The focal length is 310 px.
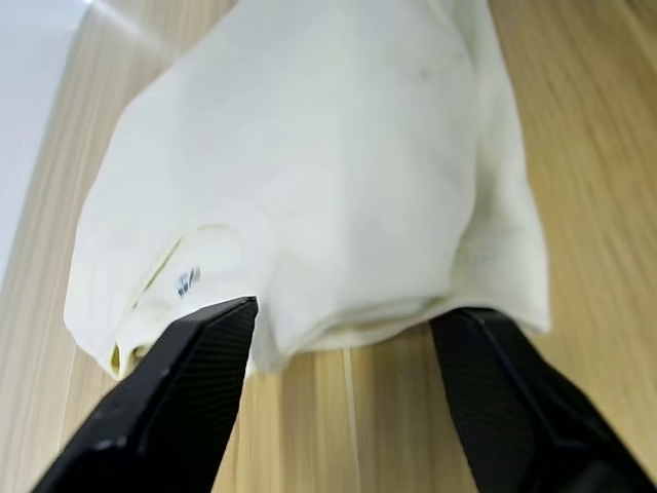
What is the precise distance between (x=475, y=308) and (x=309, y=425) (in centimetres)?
8.8

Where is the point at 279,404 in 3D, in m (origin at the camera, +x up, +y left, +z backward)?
(-0.061, 0.024, -0.138)

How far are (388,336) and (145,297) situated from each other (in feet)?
0.455

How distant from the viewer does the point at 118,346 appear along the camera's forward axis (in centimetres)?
17.2

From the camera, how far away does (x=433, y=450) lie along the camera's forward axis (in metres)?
0.101

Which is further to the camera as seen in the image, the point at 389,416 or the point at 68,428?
the point at 68,428

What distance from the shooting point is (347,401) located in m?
0.120

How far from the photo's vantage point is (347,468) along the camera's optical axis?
0.115 meters

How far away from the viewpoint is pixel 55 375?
0.250 m

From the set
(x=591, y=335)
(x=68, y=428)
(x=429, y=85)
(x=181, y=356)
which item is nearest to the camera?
(x=181, y=356)

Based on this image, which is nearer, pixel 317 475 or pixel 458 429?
pixel 458 429

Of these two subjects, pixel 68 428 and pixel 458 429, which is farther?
pixel 68 428

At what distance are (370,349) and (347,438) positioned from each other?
1.33 inches

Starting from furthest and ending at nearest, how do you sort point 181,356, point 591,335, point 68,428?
point 68,428 > point 591,335 > point 181,356

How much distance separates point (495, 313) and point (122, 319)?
0.193 metres

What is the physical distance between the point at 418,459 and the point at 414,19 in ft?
0.560

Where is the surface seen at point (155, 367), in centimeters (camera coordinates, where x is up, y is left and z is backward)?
(-1.9, 3.4, -5.9)

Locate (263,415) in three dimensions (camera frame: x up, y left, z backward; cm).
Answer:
(-6.8, 3.2, -14.1)

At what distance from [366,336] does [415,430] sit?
0.035 m

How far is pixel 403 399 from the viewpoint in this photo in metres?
0.109

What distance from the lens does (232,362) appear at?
83 mm

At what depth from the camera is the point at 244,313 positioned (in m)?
0.091

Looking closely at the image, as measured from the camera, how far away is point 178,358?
60 mm
